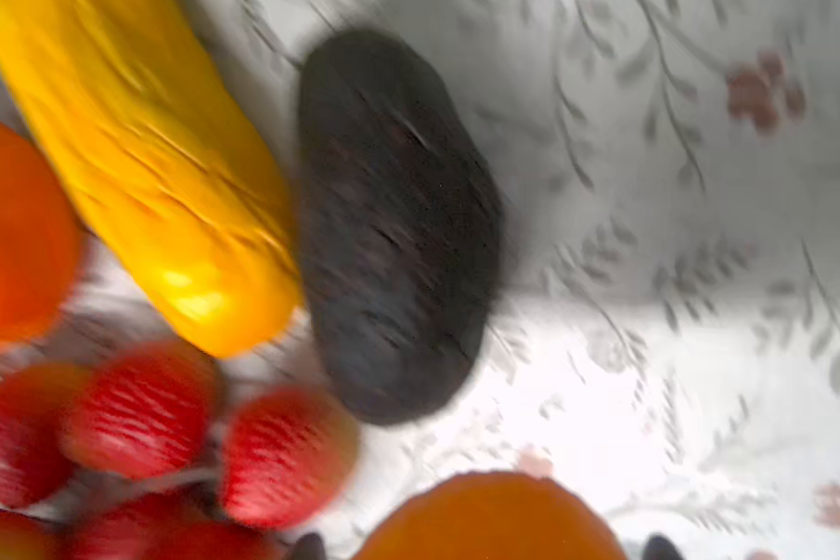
If the arm must grab whichever item is horizontally nearer the right edge of the image, which does it take, the ridged yellow fruit at <162, 162> or the strawberry at <292, 433>?
the strawberry
If the camera were centred on the ridged yellow fruit at <162, 162> and should pan to centre the strawberry at <292, 433>, which pan direction would be an error, left or right?
left
